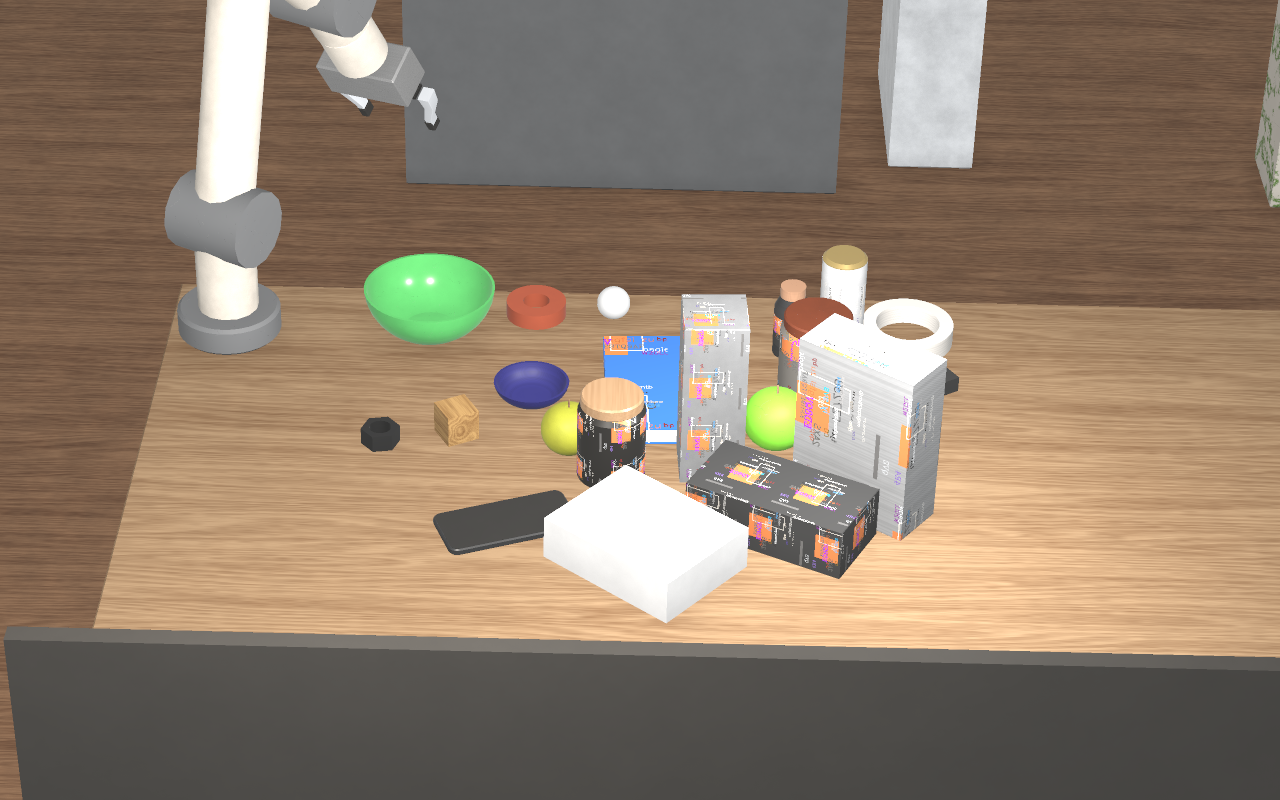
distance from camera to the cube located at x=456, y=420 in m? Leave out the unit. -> 3.48
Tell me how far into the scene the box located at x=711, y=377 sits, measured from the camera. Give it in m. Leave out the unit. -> 3.37
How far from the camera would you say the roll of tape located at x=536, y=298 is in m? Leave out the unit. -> 3.74
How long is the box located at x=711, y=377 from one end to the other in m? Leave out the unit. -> 0.18
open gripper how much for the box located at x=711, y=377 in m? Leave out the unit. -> 0.08
